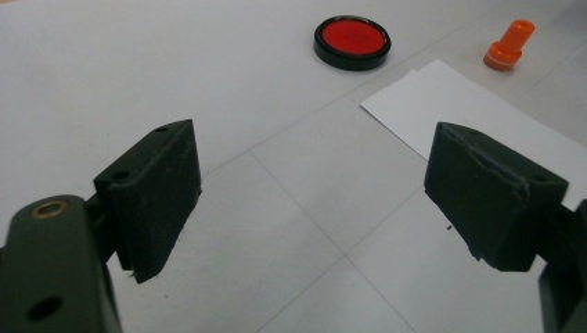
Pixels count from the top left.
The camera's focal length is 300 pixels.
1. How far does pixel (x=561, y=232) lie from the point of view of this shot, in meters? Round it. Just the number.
0.06
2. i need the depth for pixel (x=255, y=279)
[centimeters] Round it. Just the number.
16
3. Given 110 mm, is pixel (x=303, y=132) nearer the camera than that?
no
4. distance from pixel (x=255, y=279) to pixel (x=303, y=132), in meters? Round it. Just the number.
0.11
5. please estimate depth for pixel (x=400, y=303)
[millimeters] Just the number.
153
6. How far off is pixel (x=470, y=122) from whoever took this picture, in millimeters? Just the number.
231
